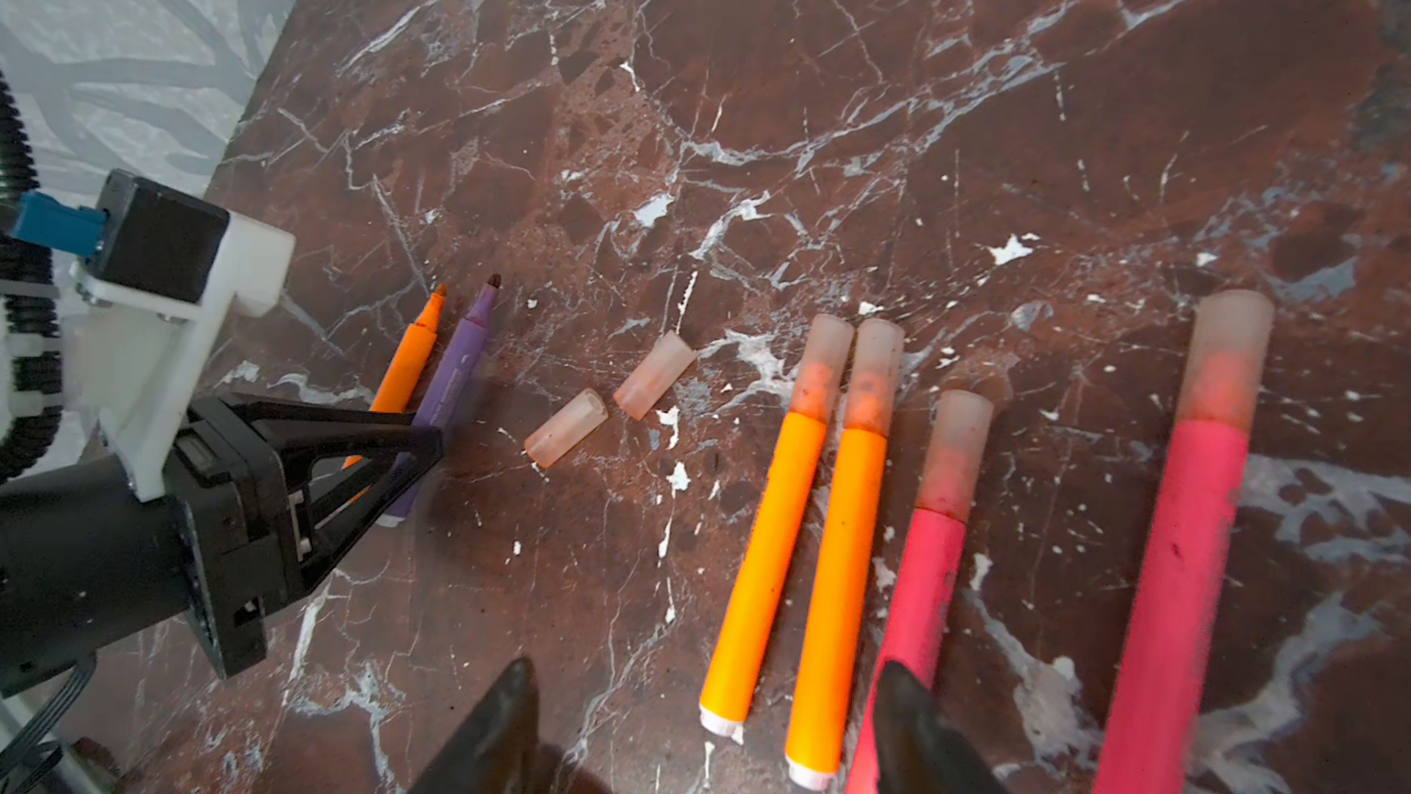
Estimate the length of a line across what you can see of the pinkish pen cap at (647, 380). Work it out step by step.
Real size ≈ 3.6 cm
Edge pixels: (622, 409), (683, 342)
Size in pixels = √((683 - 622)² + (409 - 342)²) = 91 px
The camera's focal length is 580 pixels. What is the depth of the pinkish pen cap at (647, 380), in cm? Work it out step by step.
Depth = focal length · real size / size in pixels = 580 · 3.6 / 91 = 22.9 cm
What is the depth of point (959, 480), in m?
0.172
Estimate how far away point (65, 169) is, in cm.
52.9
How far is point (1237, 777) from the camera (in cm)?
13.5
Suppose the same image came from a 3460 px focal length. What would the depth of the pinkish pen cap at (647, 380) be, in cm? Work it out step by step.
Depth = focal length · real size / size in pixels = 3460 · 3.6 / 91 = 136.9 cm
